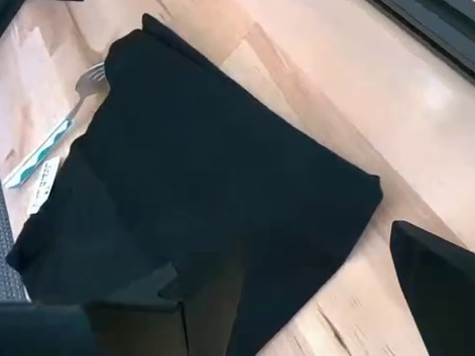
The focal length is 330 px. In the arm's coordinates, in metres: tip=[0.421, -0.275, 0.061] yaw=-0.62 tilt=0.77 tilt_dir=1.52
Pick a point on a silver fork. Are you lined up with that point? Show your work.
Silver fork: pixel (91, 83)
Going straight down, the gripper lands at: (363, 242)
Gap right in the picture ≈ -0.230 m
Gap up in the picture ≈ 0.143 m
Picture right, in the arm's axes = (cos(yaw), sin(yaw)) = (cos(-0.62), sin(-0.62)) = (0.814, -0.581)
Picture up, in the arm's axes = (-sin(yaw), cos(yaw)) = (0.581, 0.814)
Move = gap right × picture right + gap up × picture up = -0.230 × (0.814, -0.581) + 0.143 × (0.581, 0.814) = (-0.104, 0.250) m
New position = tip + move = (0.421, -0.275) + (-0.104, 0.250) = (0.317, -0.025) m
Length of the move = √((-0.104)² + 0.250²) = 0.271 m
Lined up (within 0.02 m)? 0.271 ≥ 0.02, so no
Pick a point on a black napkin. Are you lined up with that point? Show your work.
Black napkin: pixel (199, 189)
Going straight down, the gripper lands at: (363, 242)
Gap right in the picture ≈ -0.103 m
Gap up in the picture ≈ 0.036 m
Picture right, in the arm's axes = (cos(yaw), sin(yaw)) = (cos(-0.62), sin(-0.62)) = (0.814, -0.581)
Picture up, in the arm's axes = (-sin(yaw), cos(yaw)) = (0.581, 0.814)
Move = gap right × picture right + gap up × picture up = -0.103 × (0.814, -0.581) + 0.036 × (0.581, 0.814) = (-0.063, 0.089) m
New position = tip + move = (0.421, -0.275) + (-0.063, 0.089) = (0.358, -0.186) m
Length of the move = √((-0.063)² + 0.089²) = 0.109 m
Lined up (within 0.02 m)? 0.109 ≥ 0.02, so no
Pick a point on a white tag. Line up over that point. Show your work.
White tag: pixel (50, 164)
Going straight down, the gripper lands at: (363, 242)
Gap right in the picture ≈ -0.283 m
Gap up in the picture ≈ 0.077 m
Picture right, in the arm's axes = (cos(yaw), sin(yaw)) = (cos(-0.62), sin(-0.62)) = (0.814, -0.581)
Picture up, in the arm's axes = (-sin(yaw), cos(yaw)) = (0.581, 0.814)
Move = gap right × picture right + gap up × picture up = -0.283 × (0.814, -0.581) + 0.077 × (0.581, 0.814) = (-0.186, 0.227) m
New position = tip + move = (0.421, -0.275) + (-0.186, 0.227) = (0.235, -0.048) m
Length of the move = √((-0.186)² + 0.227²) = 0.293 m
Already lined up (within 0.02 m)? 0.293 ≥ 0.02, so no
